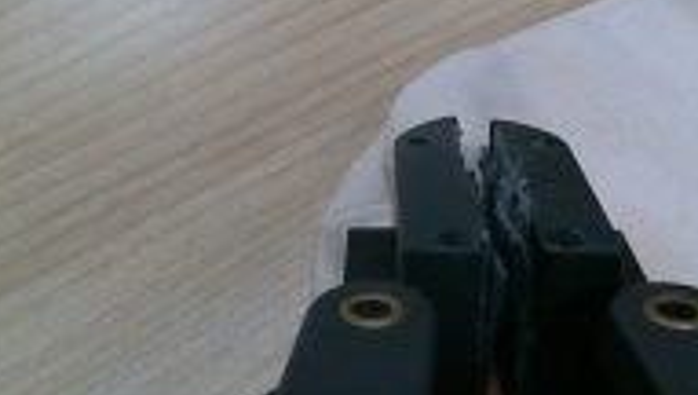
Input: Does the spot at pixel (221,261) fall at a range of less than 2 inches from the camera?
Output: no
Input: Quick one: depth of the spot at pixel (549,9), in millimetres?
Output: I'd estimate 158 millimetres.
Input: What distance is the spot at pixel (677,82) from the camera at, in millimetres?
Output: Looks like 134 millimetres.
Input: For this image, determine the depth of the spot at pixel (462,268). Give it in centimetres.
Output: About 7.9 centimetres.
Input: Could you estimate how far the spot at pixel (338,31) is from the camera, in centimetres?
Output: About 15.4 centimetres.
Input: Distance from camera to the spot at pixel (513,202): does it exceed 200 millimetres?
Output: no
